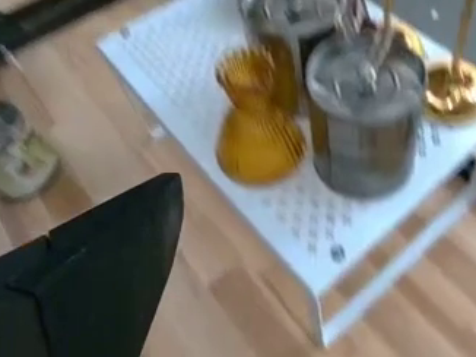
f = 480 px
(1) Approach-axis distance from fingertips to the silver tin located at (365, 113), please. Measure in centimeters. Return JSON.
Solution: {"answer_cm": 16.4}
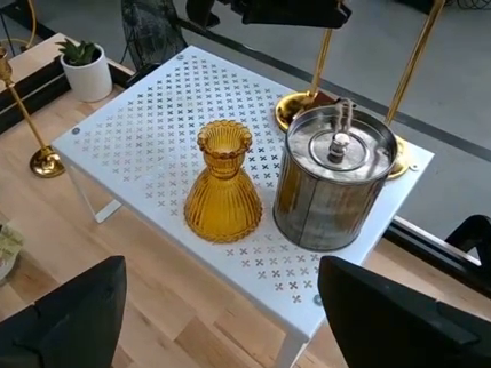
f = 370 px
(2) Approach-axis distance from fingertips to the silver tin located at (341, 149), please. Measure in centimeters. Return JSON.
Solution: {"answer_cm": 15.9}
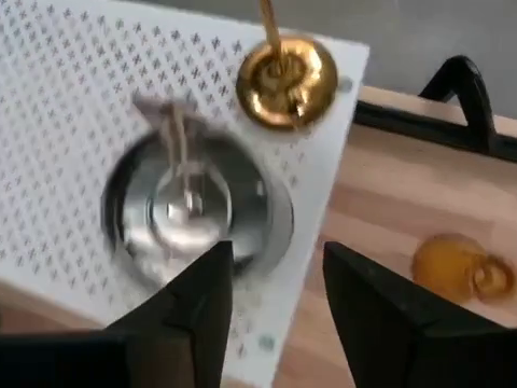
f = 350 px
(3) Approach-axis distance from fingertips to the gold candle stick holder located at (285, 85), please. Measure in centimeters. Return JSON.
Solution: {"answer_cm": 13.1}
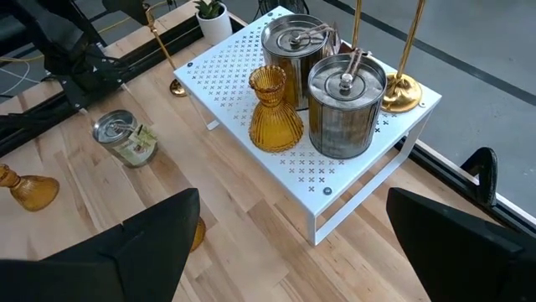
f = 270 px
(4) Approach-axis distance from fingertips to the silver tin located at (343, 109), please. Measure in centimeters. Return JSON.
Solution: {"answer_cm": 15.0}
